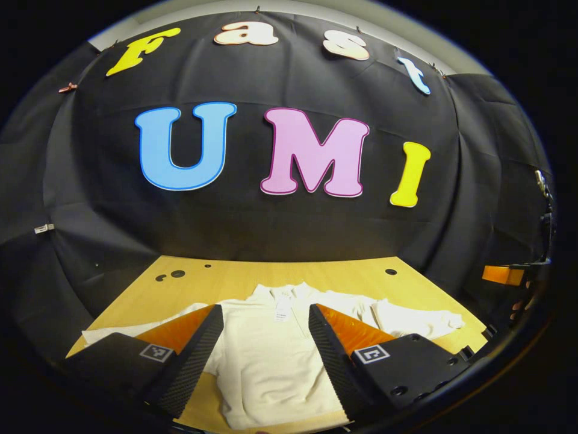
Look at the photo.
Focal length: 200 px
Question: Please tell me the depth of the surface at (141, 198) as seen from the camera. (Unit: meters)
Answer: Its depth is about 0.53 meters.

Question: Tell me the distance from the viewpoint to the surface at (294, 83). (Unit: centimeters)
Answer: About 48 centimeters from the camera.

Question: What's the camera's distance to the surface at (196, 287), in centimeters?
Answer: Approximately 53 centimeters.

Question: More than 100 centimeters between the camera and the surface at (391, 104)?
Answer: No

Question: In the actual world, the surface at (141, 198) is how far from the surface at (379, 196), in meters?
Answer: Straight line: 0.89 meters.

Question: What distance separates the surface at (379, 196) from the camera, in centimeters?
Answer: I'd say 70 centimeters.

